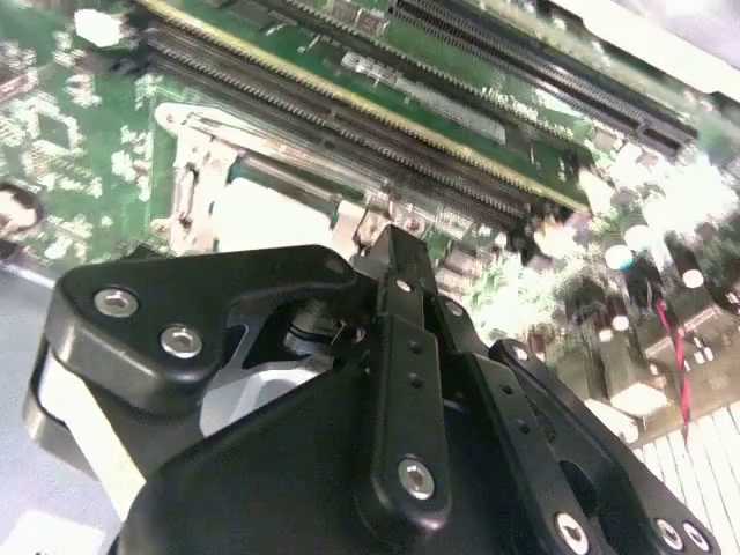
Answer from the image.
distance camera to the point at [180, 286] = 80 mm.
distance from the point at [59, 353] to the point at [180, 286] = 21 mm.
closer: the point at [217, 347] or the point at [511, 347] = The point at [217, 347].
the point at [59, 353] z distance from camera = 69 mm.
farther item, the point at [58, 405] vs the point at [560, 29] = The point at [560, 29].
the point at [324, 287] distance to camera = 102 mm.
